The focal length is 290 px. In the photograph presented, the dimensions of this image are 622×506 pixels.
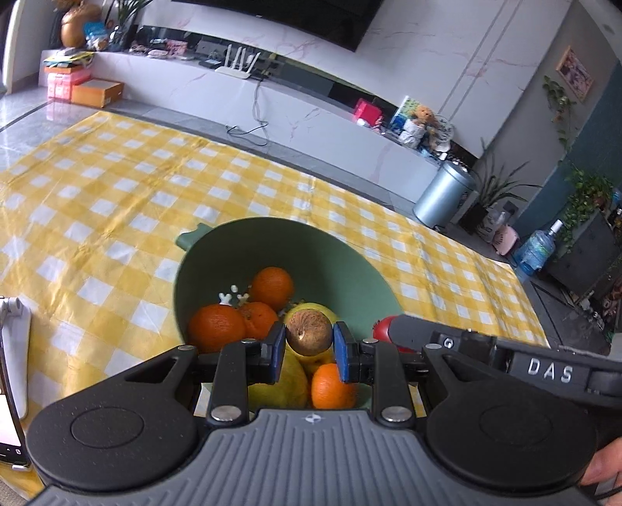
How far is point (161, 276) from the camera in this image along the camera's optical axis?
0.266 meters

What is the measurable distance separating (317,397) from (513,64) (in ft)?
7.568

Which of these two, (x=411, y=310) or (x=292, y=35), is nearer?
(x=411, y=310)

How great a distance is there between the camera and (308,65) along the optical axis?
150.1 cm

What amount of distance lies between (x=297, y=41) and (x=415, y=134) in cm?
94.3

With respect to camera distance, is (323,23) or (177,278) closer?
(177,278)

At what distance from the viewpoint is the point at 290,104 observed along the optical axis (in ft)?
4.782

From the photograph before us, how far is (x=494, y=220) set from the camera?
1930 millimetres

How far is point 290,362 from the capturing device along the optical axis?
7.87 inches

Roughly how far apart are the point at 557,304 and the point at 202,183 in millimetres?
3119

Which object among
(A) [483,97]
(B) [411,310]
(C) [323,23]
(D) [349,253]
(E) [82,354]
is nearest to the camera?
(E) [82,354]

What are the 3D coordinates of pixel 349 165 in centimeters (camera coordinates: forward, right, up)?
(169.9, 22.7, 57.7)

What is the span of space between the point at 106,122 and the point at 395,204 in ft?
5.155

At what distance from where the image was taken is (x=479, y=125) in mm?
1663

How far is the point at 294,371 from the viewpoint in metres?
0.196

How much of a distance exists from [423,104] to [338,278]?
1.821 m

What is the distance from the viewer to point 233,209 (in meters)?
0.384

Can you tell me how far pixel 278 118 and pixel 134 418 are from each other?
1.689m

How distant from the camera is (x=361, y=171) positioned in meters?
1.722

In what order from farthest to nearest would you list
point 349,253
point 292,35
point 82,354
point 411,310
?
point 292,35 > point 411,310 > point 349,253 > point 82,354

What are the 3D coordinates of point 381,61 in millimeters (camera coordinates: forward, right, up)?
(1450, 424, 1220)

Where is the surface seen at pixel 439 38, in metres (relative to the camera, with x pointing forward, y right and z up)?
(1.293, 0.795, 1.389)

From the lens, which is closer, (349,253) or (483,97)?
(349,253)
